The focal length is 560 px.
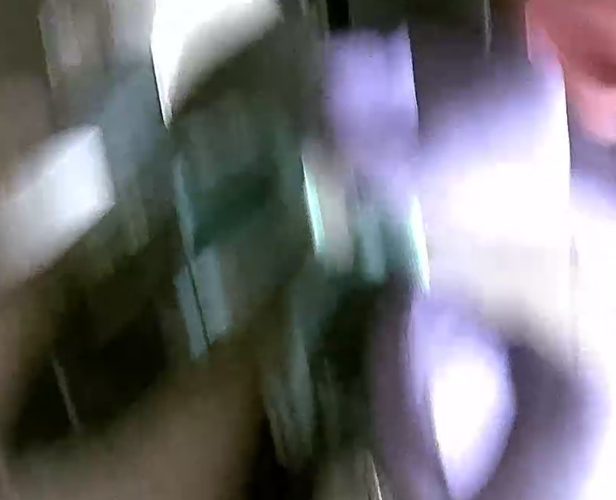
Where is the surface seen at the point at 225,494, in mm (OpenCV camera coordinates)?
(-39, 121, 260)

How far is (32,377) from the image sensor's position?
0.850 ft

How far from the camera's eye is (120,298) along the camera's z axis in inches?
10.81

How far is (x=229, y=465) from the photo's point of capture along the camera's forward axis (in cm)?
26.4

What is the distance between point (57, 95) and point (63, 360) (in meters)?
0.15

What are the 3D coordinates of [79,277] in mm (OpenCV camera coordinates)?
(-116, 12, 274)

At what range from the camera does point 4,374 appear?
0.842 feet

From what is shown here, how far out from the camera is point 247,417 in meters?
0.27

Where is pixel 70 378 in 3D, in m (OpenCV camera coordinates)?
(-0.119, 0.062, 0.262)

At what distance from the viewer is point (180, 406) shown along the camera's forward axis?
0.27 metres

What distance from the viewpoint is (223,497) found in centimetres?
26.0

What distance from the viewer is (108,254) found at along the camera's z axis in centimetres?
27.8

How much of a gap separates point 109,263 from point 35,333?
53 mm

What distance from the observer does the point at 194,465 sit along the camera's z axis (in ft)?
0.86
